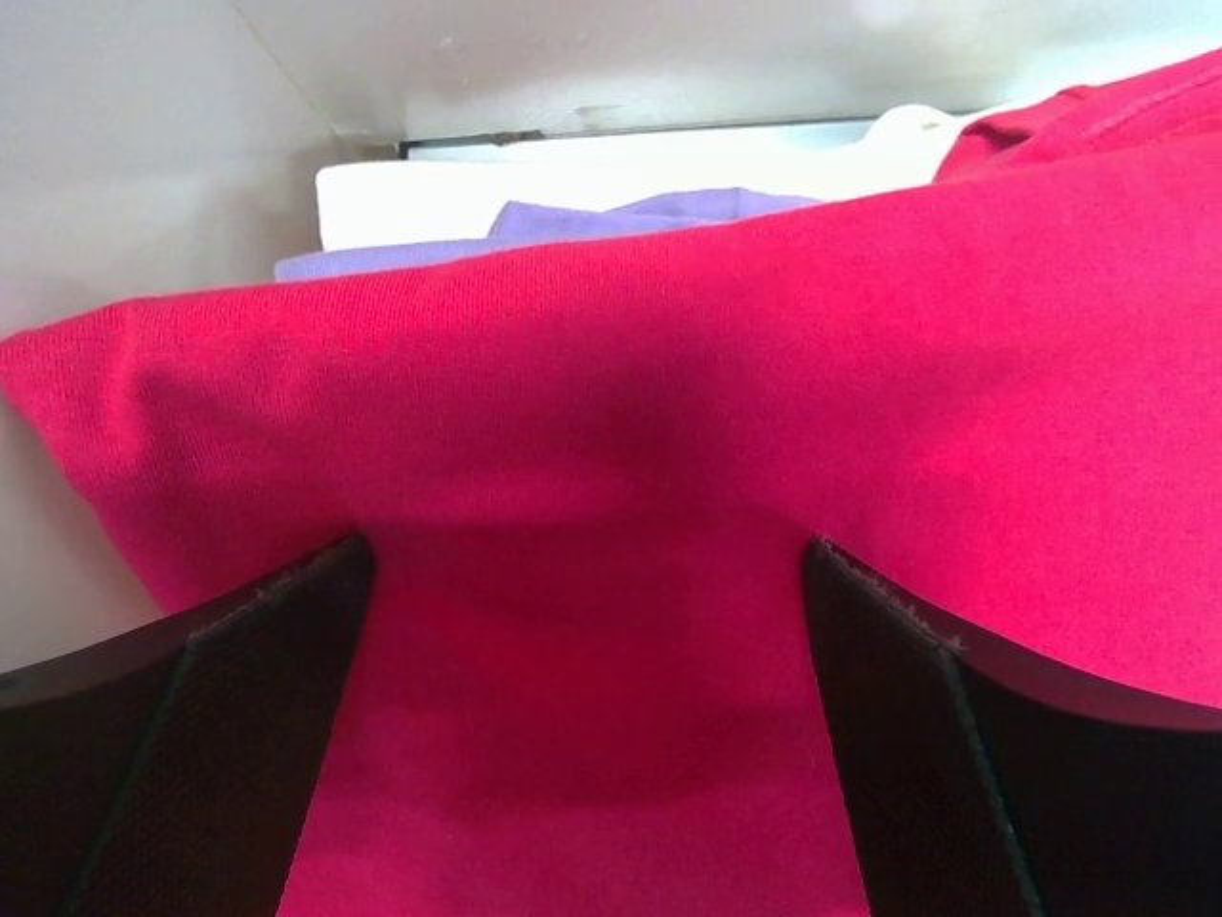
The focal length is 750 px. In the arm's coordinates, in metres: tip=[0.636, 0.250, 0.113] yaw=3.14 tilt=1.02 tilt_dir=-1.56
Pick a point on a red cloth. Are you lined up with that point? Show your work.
Red cloth: at (587, 447)
Spot straight below the gripper: (580, 549)
Gap right in the image ≈ 0.002 m
Gap up in the image ≈ 0.017 m
Image right, in the arm's axes = (cos(yaw), sin(yaw)) = (cos(3.14), sin(3.14)) = (-1.000, 0.002)
Image up, in the arm's axes = (-sin(yaw), cos(yaw)) = (-0.002, -1.000)
Move = gap right × image right + gap up × image up = 0.002 × (-1.000, 0.002) + 0.017 × (-0.002, -1.000) = (-0.002, -0.017) m
New position = tip + move = (0.636, 0.250) + (-0.002, -0.017) = (0.634, 0.233) m
Distance to move = √((-0.002)² + (-0.017)²) = 0.017 m
Lined up (within 0.02 m)? 0.017 < 0.02, so yes
